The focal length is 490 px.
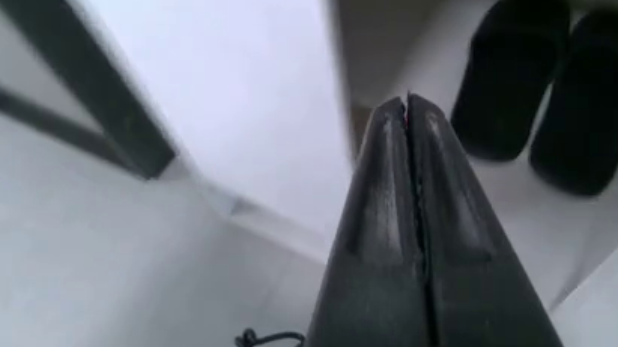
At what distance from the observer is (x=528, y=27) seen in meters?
0.431

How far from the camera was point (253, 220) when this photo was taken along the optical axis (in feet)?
2.767

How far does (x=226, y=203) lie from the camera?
2.794ft

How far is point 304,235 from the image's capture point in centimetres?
80.0

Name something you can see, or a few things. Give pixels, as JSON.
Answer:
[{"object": "black slippers", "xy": [594, 108]}]

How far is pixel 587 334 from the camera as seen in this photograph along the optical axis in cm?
62.7

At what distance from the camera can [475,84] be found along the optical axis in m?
0.449
